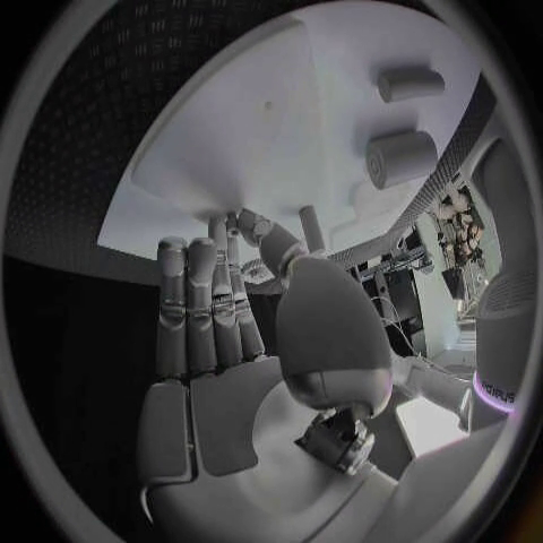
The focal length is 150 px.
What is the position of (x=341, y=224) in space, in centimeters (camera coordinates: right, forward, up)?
(11.4, 21.7, 5.8)

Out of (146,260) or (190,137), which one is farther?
(146,260)

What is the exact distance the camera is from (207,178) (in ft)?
0.284

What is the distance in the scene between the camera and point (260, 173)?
0.097 metres

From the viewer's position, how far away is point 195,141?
0.063 metres

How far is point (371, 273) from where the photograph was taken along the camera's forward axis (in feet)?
3.331

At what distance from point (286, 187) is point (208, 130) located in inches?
2.81

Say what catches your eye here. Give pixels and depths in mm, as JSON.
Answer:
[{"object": "small upright peg", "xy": [311, 226], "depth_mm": 133}]

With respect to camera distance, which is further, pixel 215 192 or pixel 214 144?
pixel 215 192

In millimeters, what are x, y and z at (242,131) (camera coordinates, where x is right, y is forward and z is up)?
(-13, 68, 59)

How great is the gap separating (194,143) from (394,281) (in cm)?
138.6

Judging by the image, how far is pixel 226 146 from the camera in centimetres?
7.2

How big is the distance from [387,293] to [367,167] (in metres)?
1.195

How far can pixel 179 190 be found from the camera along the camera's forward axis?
0.086 m

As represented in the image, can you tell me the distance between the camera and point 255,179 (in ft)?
0.329

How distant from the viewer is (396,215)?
23.0 centimetres

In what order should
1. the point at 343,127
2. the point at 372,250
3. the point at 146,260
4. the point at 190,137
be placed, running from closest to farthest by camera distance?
the point at 190,137 → the point at 343,127 → the point at 146,260 → the point at 372,250

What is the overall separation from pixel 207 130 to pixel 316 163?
7.9 centimetres
